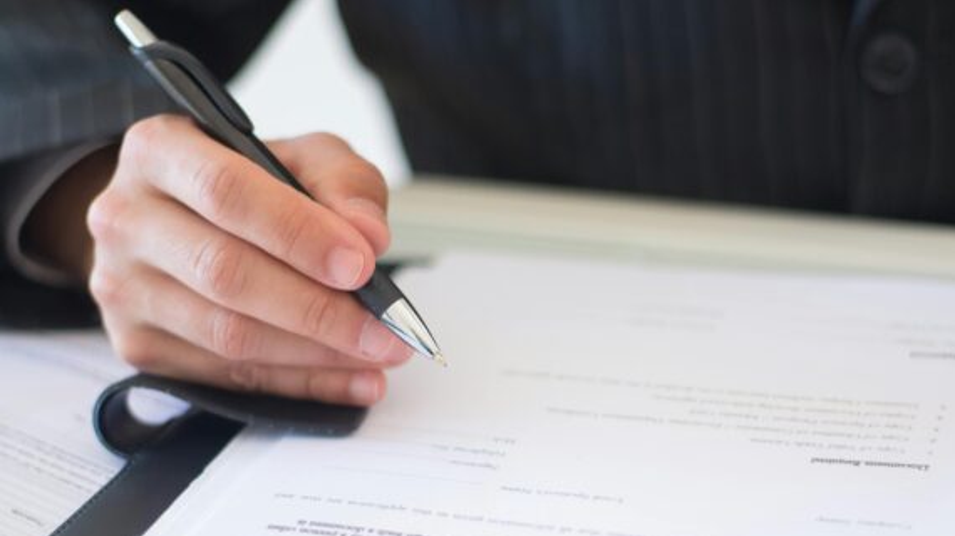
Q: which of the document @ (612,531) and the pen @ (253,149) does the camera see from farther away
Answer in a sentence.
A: That would be the pen.
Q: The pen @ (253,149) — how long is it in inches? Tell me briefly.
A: Around 5.4 inches, longest side.
